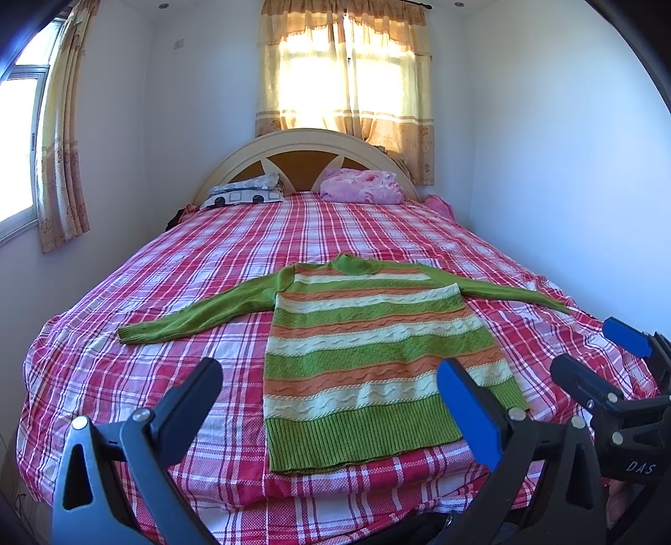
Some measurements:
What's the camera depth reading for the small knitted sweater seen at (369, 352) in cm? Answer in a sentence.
The small knitted sweater seen at (369, 352) is at a depth of 38.4 centimeters.
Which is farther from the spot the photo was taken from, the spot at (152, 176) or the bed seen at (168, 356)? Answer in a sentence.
Of the two, the spot at (152, 176) and the bed seen at (168, 356), the farther is the spot at (152, 176).
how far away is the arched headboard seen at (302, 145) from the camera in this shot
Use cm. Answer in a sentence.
From the lens, the arched headboard seen at (302, 145) is about 174.9 centimeters away.
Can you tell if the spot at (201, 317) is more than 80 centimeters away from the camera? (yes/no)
no
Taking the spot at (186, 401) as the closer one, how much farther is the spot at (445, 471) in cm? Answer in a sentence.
Taking the spot at (186, 401) as the reference, the spot at (445, 471) is farther away by 15.4 centimeters.
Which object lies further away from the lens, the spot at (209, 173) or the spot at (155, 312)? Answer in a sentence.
Of the pair the spot at (209, 173) and the spot at (155, 312), the one farther out is the spot at (209, 173).
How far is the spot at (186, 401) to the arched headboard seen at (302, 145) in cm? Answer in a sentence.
The real-world distance between the spot at (186, 401) and the arched headboard seen at (302, 145) is approximately 201.8 centimeters.
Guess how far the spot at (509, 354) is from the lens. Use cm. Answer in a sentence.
The spot at (509, 354) lies at roughly 36.6 centimeters from the camera.
